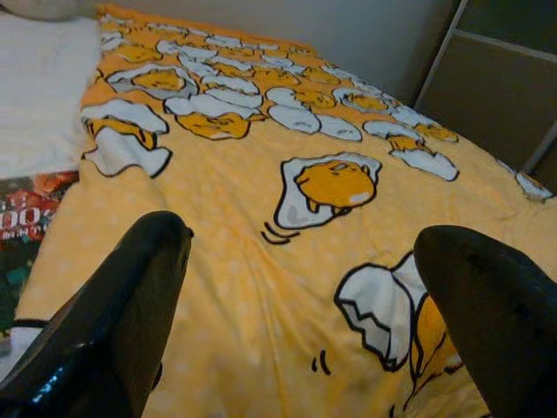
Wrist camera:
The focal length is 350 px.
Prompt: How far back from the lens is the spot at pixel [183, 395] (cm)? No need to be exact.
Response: 26

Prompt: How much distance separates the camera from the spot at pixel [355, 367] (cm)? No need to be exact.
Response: 35

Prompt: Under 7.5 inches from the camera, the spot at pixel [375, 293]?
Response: No

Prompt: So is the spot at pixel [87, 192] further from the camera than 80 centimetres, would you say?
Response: No

